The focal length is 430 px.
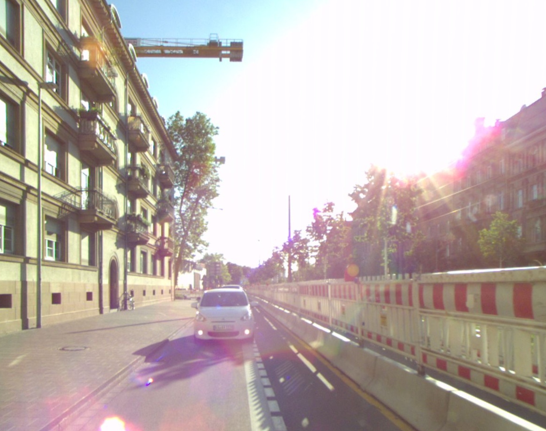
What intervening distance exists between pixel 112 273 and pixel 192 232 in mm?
30633

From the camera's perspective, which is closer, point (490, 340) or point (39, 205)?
point (490, 340)

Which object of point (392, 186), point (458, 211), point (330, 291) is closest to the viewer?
point (330, 291)

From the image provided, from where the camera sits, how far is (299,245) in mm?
33995

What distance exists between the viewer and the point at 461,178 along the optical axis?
60.6 meters

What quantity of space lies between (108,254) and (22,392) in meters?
16.6

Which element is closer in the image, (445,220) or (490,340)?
(490,340)

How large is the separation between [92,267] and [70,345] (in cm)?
1003

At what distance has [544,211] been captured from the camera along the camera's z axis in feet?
138

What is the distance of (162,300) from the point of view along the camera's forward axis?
36.2m

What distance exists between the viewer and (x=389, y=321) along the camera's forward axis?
5.41m

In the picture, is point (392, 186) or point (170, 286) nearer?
point (392, 186)

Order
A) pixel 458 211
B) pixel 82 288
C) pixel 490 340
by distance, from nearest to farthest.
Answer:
pixel 490 340 < pixel 82 288 < pixel 458 211

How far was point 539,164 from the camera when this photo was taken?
45.1 meters

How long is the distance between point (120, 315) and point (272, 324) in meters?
8.17

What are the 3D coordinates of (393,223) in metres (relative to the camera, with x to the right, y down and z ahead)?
(3.63, 0.35, 13.87)

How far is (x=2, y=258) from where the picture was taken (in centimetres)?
1176

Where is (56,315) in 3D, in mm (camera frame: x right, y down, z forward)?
(-8208, 3727, 15057)

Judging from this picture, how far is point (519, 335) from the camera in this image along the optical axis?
3.04 meters

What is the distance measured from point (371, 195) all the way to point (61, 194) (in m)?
11.6

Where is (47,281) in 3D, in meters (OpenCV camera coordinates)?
(-8.18, 2.37, 14.62)

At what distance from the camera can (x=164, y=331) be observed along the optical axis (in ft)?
47.2

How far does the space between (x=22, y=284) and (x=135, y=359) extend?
6490mm
